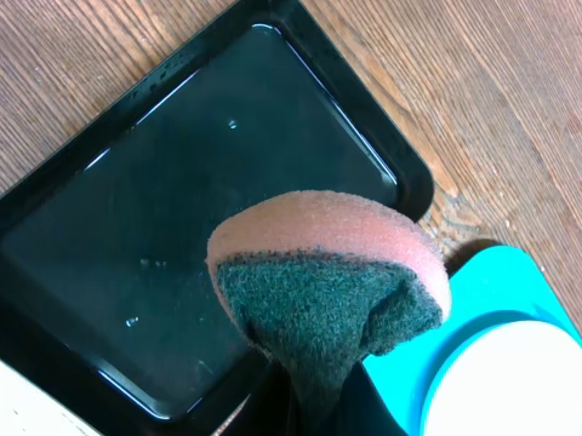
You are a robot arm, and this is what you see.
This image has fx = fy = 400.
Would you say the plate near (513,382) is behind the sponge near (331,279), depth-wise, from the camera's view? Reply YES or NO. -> YES
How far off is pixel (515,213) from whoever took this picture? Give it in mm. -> 350mm
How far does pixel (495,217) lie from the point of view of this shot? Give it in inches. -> 13.6in
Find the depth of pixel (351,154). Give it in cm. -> 30.4cm
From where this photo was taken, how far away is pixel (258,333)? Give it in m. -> 0.075m
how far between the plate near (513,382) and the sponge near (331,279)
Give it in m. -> 0.367m
